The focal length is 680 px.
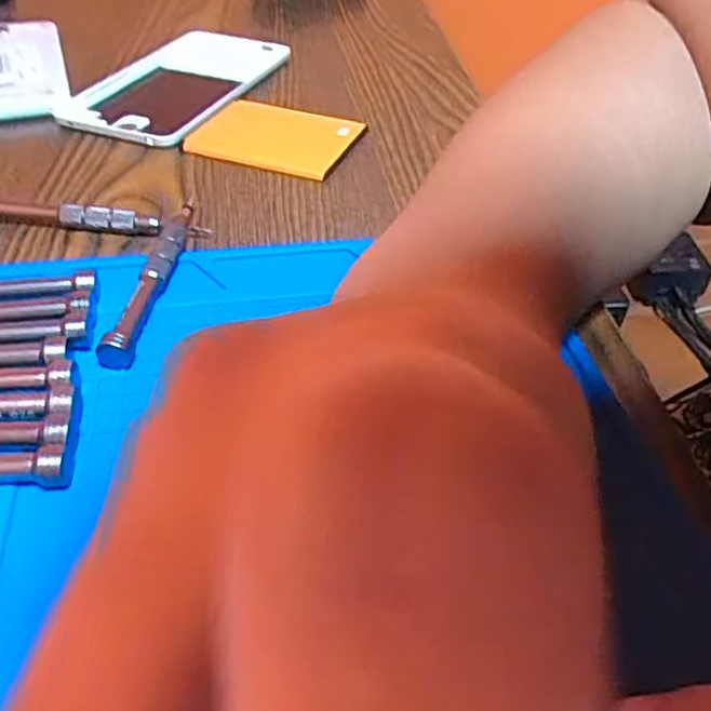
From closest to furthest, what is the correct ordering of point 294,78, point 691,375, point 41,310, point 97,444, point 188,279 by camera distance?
point 97,444 → point 41,310 → point 188,279 → point 294,78 → point 691,375

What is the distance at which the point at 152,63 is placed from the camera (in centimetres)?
43.7

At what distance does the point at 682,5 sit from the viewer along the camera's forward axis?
0.27 metres

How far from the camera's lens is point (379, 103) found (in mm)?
412

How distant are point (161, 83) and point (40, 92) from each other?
7.7 centimetres

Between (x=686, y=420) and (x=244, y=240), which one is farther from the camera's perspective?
(x=686, y=420)

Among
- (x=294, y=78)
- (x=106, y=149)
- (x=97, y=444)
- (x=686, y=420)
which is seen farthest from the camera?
(x=686, y=420)

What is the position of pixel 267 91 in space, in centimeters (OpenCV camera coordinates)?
(-5.4, -16.3, 41.8)

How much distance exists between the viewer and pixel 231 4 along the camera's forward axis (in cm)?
56.7

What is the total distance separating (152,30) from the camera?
55.3 cm

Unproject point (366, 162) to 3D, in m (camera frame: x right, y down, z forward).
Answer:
(0.006, -0.100, 0.350)

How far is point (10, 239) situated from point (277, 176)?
12.4cm

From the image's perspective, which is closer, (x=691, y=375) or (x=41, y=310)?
(x=41, y=310)

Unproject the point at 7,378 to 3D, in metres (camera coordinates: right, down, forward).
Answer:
(-0.111, 0.007, 0.215)

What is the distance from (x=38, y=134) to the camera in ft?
1.18

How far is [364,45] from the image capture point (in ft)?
1.59

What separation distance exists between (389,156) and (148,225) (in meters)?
0.13

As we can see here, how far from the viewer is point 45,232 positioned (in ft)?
0.96

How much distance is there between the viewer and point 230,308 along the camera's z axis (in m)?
0.26

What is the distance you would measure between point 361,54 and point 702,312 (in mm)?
511

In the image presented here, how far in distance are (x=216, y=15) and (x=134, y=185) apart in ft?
1.03

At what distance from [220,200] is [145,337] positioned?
3.91 inches

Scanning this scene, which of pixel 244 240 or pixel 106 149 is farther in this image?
pixel 106 149
